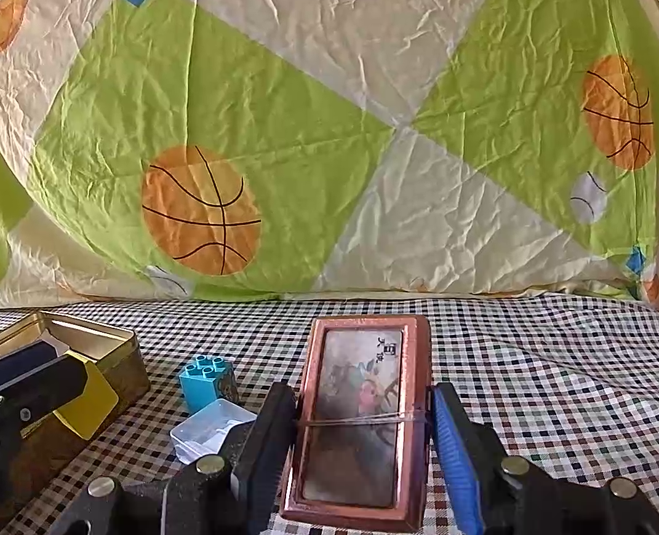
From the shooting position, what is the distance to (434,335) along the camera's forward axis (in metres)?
0.366

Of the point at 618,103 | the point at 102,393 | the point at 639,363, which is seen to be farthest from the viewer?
the point at 618,103

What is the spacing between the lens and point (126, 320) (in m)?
0.443

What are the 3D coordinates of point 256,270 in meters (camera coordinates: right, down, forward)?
(-0.086, 0.003, 0.441)

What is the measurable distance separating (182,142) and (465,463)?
429 mm

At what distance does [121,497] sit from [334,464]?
6.0cm

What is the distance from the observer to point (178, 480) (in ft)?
0.223

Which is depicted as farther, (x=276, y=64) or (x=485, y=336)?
(x=276, y=64)

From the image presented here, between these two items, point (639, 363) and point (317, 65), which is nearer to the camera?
point (639, 363)

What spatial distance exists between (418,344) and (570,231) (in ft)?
1.313

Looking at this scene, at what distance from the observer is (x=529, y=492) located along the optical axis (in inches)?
2.30

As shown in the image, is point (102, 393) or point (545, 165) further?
point (545, 165)

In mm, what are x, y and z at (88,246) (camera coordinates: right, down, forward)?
(-343, -35, 459)

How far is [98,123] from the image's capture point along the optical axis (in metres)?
0.392

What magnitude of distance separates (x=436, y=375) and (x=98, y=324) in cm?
31.7

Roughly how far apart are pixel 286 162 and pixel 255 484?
1.221 ft

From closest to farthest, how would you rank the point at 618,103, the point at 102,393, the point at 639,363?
the point at 102,393, the point at 639,363, the point at 618,103

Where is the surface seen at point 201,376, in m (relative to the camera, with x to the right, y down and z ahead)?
(-0.094, 0.077, 0.256)

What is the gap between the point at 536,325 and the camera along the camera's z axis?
35.9 cm

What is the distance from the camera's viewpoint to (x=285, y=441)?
0.096 metres

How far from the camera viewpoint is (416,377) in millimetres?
110

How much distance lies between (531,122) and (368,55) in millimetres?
203

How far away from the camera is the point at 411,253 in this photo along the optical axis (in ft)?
1.408
